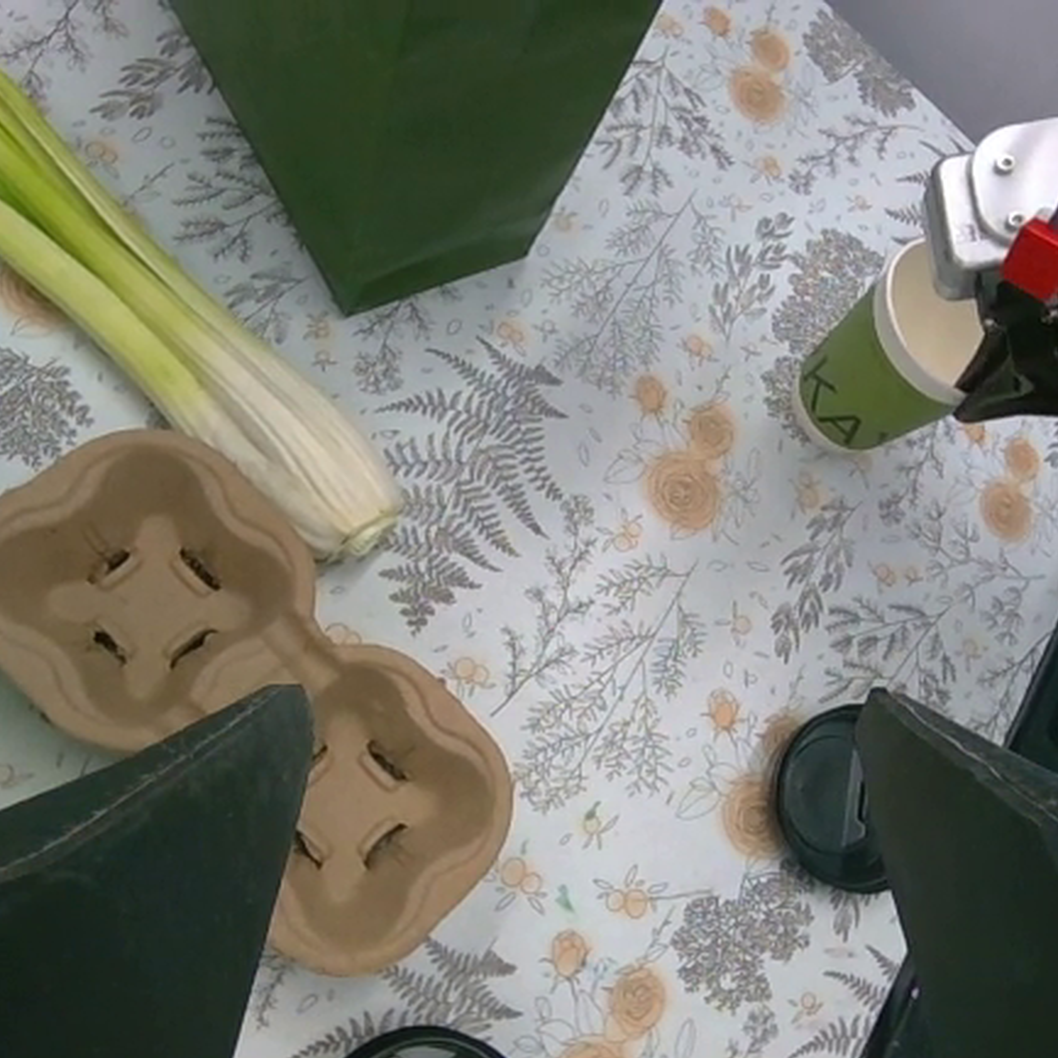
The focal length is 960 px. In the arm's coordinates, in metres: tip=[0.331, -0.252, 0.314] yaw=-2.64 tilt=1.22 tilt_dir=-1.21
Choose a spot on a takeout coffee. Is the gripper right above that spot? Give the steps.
Takeout coffee: at (873, 379)
Where the gripper would land: (358, 828)
Gap right in the image ≈ 0.225 m
Gap up in the image ≈ 0.220 m
Image right, in the arm's axes = (cos(yaw), sin(yaw)) = (cos(-2.64), sin(-2.64)) = (-0.877, -0.481)
Image up, in the arm's axes = (-sin(yaw), cos(yaw)) = (0.481, -0.877)
Move = gap right × image right + gap up × image up = 0.225 × (-0.877, -0.481) + 0.220 × (0.481, -0.877) = (-0.092, -0.301) m
New position = tip + move = (0.331, -0.252) + (-0.092, -0.301) = (0.239, -0.553) m
Length of the move = √((-0.092)² + (-0.301)²) = 0.315 m
Lined up (within 0.02 m)? 0.315 ≥ 0.02, so no
